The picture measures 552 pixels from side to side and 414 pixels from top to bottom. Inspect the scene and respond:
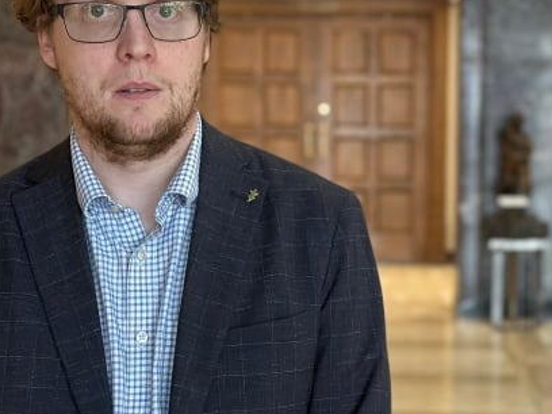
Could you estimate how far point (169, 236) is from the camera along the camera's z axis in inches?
71.0

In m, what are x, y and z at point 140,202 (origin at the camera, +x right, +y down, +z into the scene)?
(-0.21, -0.01, 1.81)

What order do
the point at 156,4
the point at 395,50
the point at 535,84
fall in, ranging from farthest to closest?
the point at 395,50 → the point at 535,84 → the point at 156,4

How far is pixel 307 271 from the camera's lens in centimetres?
177

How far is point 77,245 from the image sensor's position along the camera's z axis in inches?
69.3

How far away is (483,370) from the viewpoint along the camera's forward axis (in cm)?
744

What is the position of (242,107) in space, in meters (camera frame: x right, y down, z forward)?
(-0.37, -1.10, 12.58)

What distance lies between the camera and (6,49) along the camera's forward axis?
796cm

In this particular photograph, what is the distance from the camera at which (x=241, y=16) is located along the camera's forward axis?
40.6ft

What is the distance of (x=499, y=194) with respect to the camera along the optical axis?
357 inches

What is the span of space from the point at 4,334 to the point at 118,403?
7.9 inches

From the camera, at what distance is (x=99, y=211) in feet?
5.90

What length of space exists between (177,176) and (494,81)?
25.0ft

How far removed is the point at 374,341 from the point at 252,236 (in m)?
0.25

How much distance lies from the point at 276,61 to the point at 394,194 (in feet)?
6.38

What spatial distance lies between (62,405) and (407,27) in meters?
11.0

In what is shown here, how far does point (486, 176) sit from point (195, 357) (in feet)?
25.4

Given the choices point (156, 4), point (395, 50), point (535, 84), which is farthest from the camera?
point (395, 50)

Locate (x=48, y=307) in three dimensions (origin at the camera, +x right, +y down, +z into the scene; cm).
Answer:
(-34, 15, 172)

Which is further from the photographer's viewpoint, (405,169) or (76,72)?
(405,169)

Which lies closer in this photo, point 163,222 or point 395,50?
point 163,222

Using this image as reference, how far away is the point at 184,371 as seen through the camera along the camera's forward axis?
1689 millimetres

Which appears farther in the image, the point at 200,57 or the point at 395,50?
the point at 395,50
